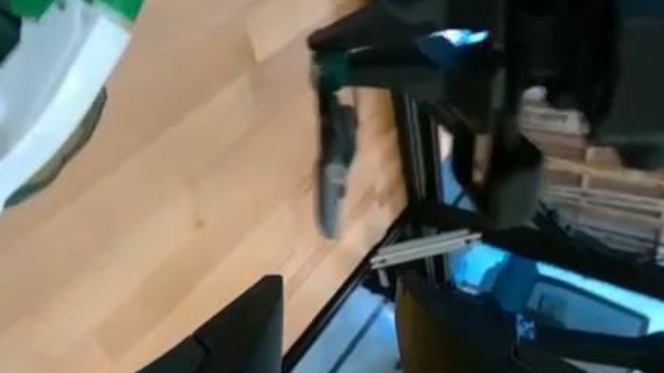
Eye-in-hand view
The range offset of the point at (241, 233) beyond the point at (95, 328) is 10.8cm.
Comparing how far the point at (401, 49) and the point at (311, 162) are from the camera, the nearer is the point at (401, 49).
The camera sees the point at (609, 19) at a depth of 17.8cm.
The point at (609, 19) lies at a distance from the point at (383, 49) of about 8.6cm.
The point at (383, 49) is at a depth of 22.5cm.
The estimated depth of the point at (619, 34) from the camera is 16.7cm.
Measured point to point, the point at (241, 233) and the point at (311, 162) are 11.5cm apart.
